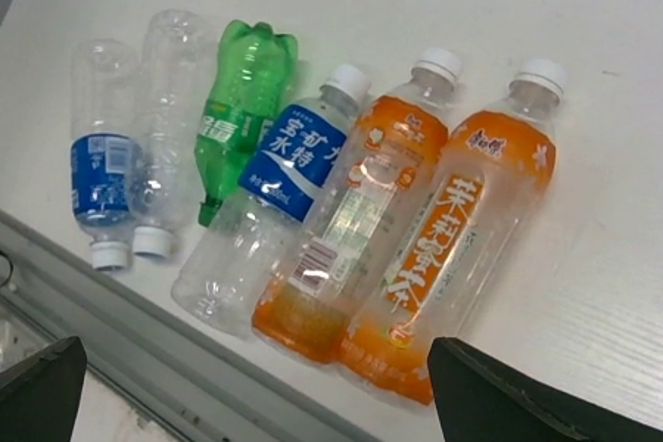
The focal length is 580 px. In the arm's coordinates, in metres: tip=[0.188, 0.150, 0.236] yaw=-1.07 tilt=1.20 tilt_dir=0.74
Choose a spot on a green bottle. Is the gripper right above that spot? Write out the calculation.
Green bottle: at (257, 56)
Spot straight below the gripper: (466, 394)
Offset right in the image ≈ -0.113 m
Offset up in the image ≈ 0.248 m
Image right, in the arm's axes = (cos(yaw), sin(yaw)) = (cos(-1.07), sin(-1.07)) = (0.480, -0.877)
Image up, in the arm's axes = (-sin(yaw), cos(yaw)) = (0.877, 0.480)
Move = offset right × image right + offset up × image up = -0.113 × (0.480, -0.877) + 0.248 × (0.877, 0.480) = (0.163, 0.218) m
New position = tip + move = (0.188, 0.150) + (0.163, 0.218) = (0.351, 0.368) m
Distance to move = √(0.163² + 0.218²) = 0.272 m
Lined up (within 0.02 m)? 0.272 ≥ 0.02, so no
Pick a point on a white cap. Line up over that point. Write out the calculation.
White cap: at (541, 71)
Spot straight below the gripper: (466, 394)
Offset right in the image ≈ 0.071 m
Offset up in the image ≈ 0.179 m
Image right, in the arm's axes = (cos(yaw), sin(yaw)) = (cos(-1.07), sin(-1.07)) = (0.480, -0.877)
Image up, in the arm's axes = (-sin(yaw), cos(yaw)) = (0.877, 0.480)
Move = offset right × image right + offset up × image up = 0.071 × (0.480, -0.877) + 0.179 × (0.877, 0.480) = (0.191, 0.024) m
New position = tip + move = (0.188, 0.150) + (0.191, 0.024) = (0.379, 0.174) m
Distance to move = √(0.191² + 0.024²) = 0.193 m
Already lined up (within 0.02 m)? 0.193 ≥ 0.02, so no
